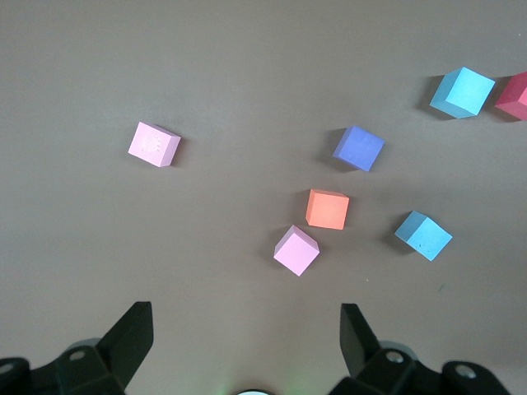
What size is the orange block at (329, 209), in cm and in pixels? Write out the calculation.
True size ≈ 7.1 cm
Endpoints: (307, 206), (346, 212)
Size in the image = √((346 − 307)² + (212 − 206)²) = 39 px
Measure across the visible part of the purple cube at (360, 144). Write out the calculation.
True size ≈ 6.1 cm
Endpoints: (351, 164), (367, 132)
Size in the image = √((367 − 351)² + (164 − 132)²) = 36 px
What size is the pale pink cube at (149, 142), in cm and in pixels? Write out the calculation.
True size ≈ 7.4 cm
Endpoints: (134, 136), (173, 153)
Size in the image = √((173 − 134)² + (153 − 136)²) = 43 px
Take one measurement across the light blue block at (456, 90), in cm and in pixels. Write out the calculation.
True size ≈ 7.6 cm
Endpoints: (442, 83), (483, 103)
Size in the image = √((483 − 442)² + (103 − 83)²) = 46 px
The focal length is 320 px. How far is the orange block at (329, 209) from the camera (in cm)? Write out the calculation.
Depth = focal length × true size / size in the image = 320 × 7.1 / 39 = 58.3 cm
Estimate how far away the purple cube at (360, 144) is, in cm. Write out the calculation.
Depth = focal length × true size / size in the image = 320 × 6.1 / 36 = 54.2 cm
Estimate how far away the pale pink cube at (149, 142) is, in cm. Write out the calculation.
Depth = focal length × true size / size in the image = 320 × 7.4 / 43 = 55.1 cm
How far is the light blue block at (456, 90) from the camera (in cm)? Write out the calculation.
Depth = focal length × true size / size in the image = 320 × 7.6 / 46 = 52.9 cm
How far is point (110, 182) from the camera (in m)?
0.638
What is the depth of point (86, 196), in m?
0.644
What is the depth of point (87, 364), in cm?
10.0
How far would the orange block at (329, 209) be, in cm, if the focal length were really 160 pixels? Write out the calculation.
Depth = focal length × true size / size in the image = 160 × 7.1 / 39 = 29.1 cm
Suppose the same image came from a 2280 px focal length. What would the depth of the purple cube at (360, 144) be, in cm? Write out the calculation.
Depth = focal length × true size / size in the image = 2280 × 6.1 / 36 = 386.3 cm
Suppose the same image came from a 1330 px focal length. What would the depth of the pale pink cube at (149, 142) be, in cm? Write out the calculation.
Depth = focal length × true size / size in the image = 1330 × 7.4 / 43 = 228.9 cm
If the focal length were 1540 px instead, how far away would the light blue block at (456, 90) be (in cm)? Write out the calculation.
Depth = focal length × true size / size in the image = 1540 × 7.6 / 46 = 254.4 cm
